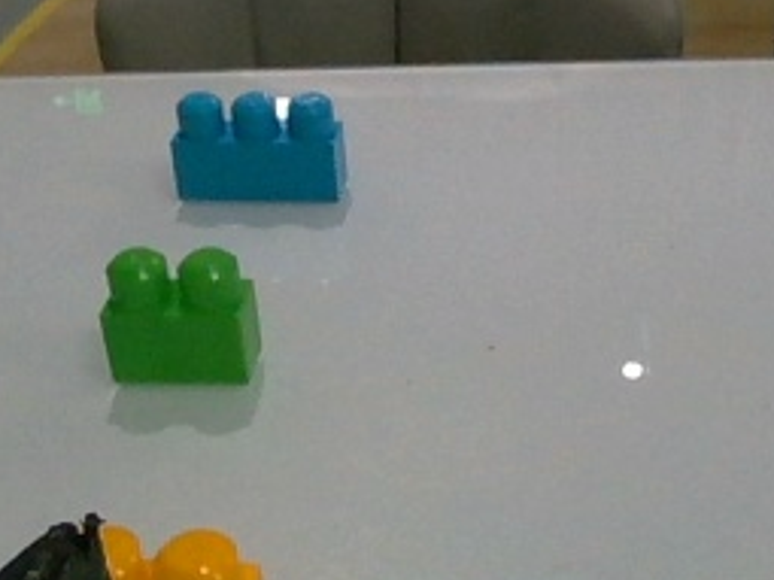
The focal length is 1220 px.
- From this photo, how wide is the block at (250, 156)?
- 0.060 meters.
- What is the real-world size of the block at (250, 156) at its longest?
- 0.099 meters.
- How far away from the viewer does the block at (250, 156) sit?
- 0.692 meters.
